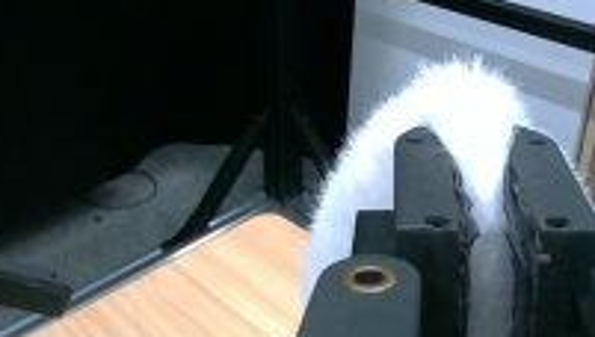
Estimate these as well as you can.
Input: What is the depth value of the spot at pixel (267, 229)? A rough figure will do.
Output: Around 77 centimetres
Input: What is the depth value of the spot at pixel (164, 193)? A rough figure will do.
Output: Around 196 centimetres
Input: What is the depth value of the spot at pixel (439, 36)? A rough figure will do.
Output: Around 161 centimetres
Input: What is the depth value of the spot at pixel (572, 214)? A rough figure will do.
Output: Around 8 centimetres
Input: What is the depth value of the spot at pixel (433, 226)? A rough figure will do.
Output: Around 8 centimetres
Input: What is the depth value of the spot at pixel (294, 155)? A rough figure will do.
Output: Around 177 centimetres
